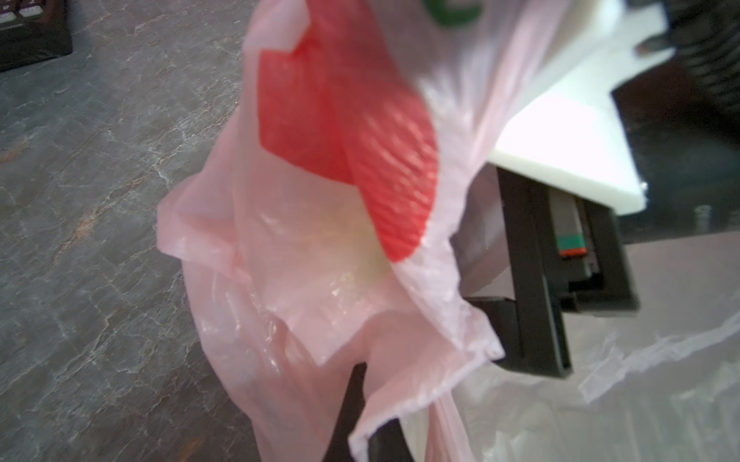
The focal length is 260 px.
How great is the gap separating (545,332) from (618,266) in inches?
0.98

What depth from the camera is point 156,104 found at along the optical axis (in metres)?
0.238

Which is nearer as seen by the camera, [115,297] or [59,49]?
[115,297]

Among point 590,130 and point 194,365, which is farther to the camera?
point 194,365

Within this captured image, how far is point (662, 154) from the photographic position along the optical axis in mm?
70

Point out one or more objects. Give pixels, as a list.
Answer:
- calculator [27, 35]

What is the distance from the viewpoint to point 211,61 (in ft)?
0.852

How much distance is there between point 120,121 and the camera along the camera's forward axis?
23.0 centimetres

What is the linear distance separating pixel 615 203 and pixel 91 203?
312 millimetres

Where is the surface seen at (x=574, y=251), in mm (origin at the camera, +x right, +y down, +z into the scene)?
(60, 6, 76)

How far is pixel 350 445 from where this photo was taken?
61 millimetres

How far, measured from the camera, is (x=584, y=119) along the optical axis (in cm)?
6.6

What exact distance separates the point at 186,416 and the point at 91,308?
97 millimetres

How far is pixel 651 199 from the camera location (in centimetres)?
7.4

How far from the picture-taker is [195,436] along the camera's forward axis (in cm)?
15.4

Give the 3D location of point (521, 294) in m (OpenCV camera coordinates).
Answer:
(0.049, 0.019, 0.083)

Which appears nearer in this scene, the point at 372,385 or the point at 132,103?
the point at 372,385

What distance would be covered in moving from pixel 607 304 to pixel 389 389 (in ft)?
0.204
